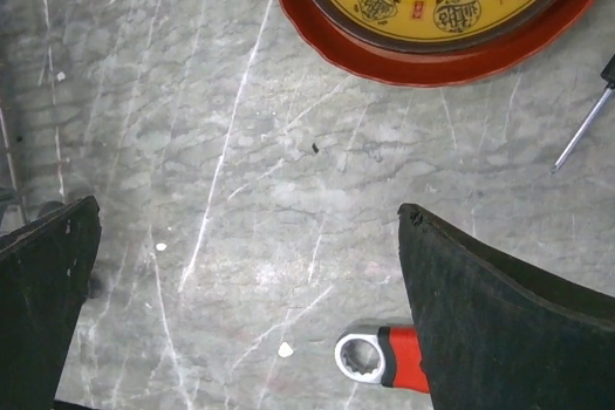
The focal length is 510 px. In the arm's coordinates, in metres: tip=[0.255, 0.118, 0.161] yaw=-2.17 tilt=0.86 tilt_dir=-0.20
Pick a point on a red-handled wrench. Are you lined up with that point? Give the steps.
Red-handled wrench: pixel (398, 373)
Where the gripper would land if lowered straight down: (366, 157)
Offset right in the image ≈ 0.023 m
Offset up in the image ≈ -0.117 m
Image right, in the arm's axes = (cos(yaw), sin(yaw)) = (cos(-2.17), sin(-2.17)) = (-0.564, -0.826)
Image up, in the arm's axes = (-sin(yaw), cos(yaw)) = (0.826, -0.564)
Move = offset right × image right + offset up × image up = 0.023 × (-0.564, -0.826) + (-0.117) × (0.826, -0.564) = (-0.110, 0.047) m
New position = tip + move = (0.255, 0.118) + (-0.110, 0.047) = (0.145, 0.165) m
Distance to move = √((-0.110)² + 0.047²) = 0.120 m
Lined up (within 0.02 m)? 0.120 ≥ 0.02, so no
